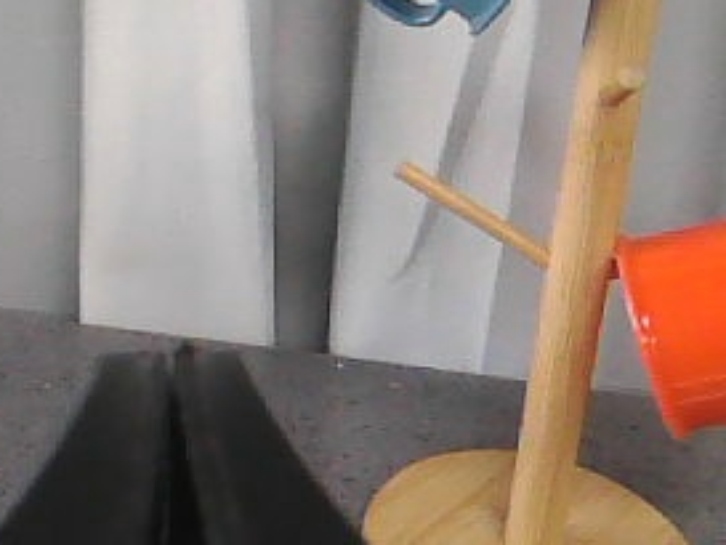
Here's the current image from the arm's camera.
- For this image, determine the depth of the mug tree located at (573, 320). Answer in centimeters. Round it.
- about 49 centimeters
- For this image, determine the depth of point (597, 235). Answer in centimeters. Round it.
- about 48 centimeters
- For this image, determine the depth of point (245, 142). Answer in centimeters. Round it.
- about 63 centimeters
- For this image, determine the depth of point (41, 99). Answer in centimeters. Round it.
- about 66 centimeters
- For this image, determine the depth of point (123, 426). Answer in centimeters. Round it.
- about 10 centimeters
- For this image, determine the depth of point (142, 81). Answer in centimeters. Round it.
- about 63 centimeters
